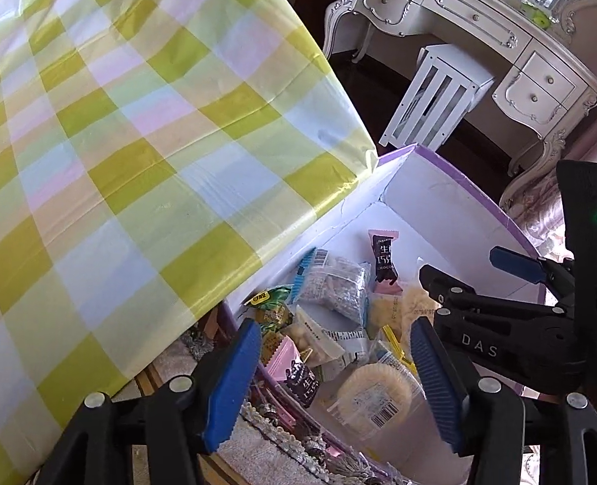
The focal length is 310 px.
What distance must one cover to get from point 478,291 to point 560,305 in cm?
30.2

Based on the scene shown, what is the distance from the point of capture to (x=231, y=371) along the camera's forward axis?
0.282ft

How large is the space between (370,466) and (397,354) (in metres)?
0.129

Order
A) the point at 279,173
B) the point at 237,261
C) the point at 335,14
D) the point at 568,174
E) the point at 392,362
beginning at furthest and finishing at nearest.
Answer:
1. the point at 335,14
2. the point at 392,362
3. the point at 279,173
4. the point at 237,261
5. the point at 568,174

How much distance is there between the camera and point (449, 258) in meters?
0.403

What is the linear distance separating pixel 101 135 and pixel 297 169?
0.175 meters

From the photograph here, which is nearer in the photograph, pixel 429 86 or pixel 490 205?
pixel 490 205

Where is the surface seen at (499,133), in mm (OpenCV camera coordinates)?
(1097, -621, 1385)

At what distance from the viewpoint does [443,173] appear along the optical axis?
0.347m

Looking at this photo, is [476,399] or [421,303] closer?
[476,399]

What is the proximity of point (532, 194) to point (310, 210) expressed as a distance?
1.207 meters

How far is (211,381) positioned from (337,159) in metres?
0.216

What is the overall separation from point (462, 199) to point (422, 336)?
31.3 centimetres

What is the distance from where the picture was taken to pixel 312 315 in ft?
1.054

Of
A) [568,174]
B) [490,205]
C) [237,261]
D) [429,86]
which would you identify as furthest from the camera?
[429,86]

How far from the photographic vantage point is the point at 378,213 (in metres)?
0.421

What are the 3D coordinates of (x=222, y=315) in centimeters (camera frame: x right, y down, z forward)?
(-5.0, 4.7, 19.3)

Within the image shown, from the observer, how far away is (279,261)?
30.3 centimetres

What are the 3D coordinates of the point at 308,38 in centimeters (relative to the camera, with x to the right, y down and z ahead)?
(0.4, -19.0, 24.6)

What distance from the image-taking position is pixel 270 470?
0.116m

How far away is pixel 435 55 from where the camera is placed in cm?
85.6

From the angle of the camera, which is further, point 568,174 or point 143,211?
point 143,211

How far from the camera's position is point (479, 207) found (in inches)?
13.33
